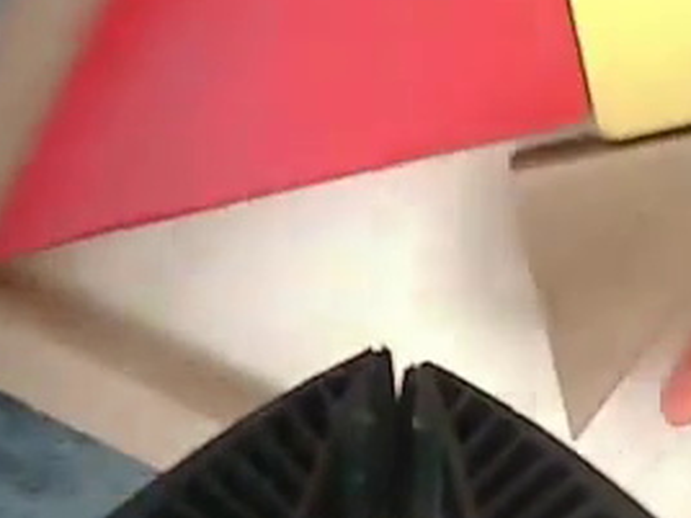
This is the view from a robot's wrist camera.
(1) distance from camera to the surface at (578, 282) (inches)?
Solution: about 5.1 in
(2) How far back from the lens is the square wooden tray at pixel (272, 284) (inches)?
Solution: about 5.5 in
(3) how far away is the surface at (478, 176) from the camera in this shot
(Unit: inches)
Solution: about 5.1 in
